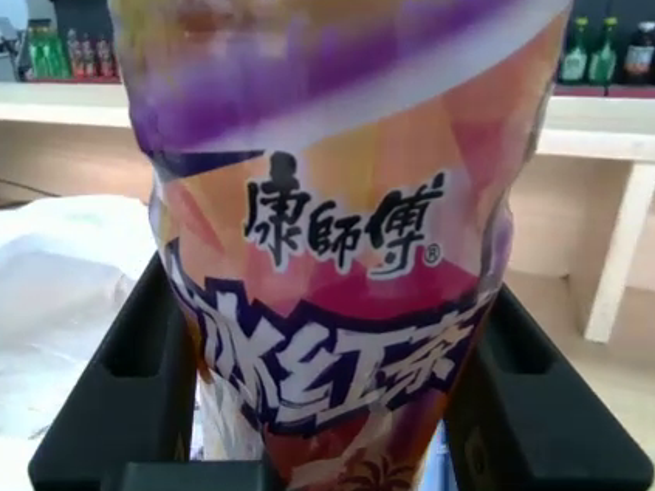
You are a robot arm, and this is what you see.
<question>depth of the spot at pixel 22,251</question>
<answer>~40.3cm</answer>
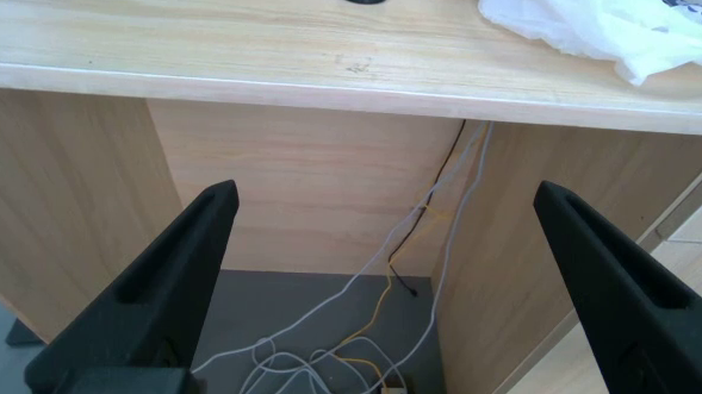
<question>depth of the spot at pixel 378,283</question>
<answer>~124.2cm</answer>
